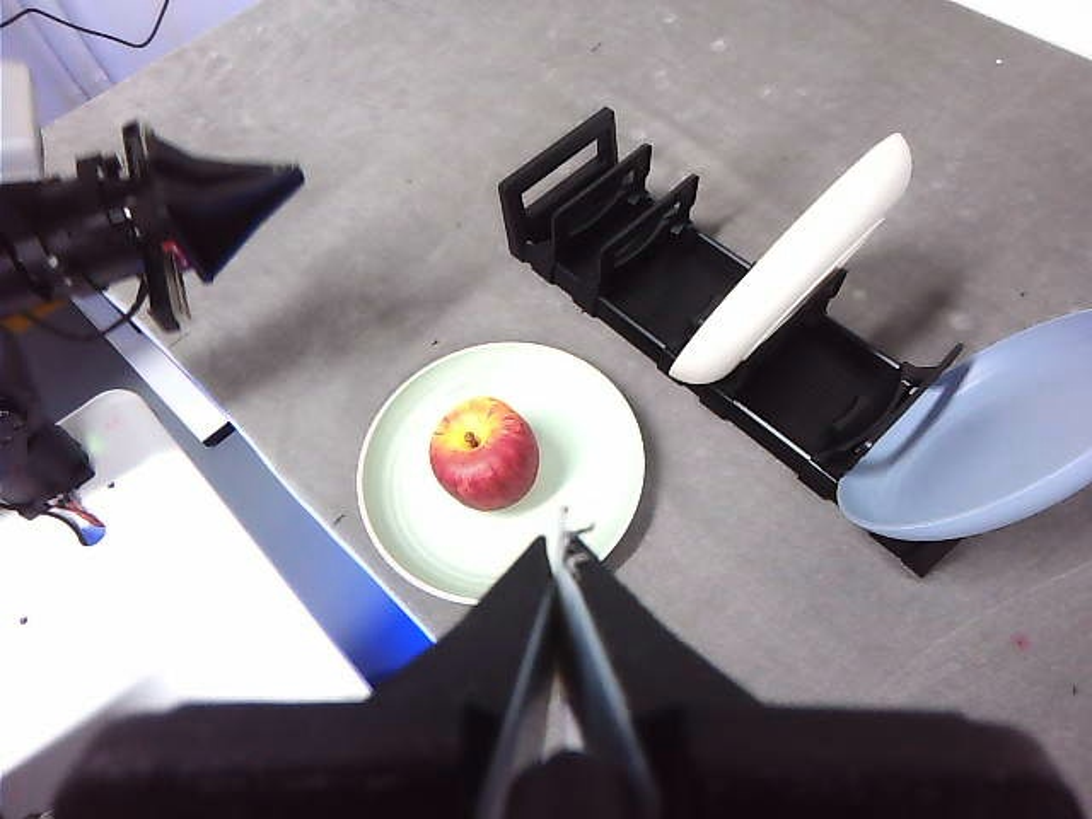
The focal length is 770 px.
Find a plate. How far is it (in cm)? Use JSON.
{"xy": [449, 546], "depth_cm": 51.9}
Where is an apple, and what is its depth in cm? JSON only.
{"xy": [483, 451], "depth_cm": 49.1}
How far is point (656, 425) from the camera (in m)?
0.569
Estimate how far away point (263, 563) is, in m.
0.530
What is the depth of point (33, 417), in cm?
51.4
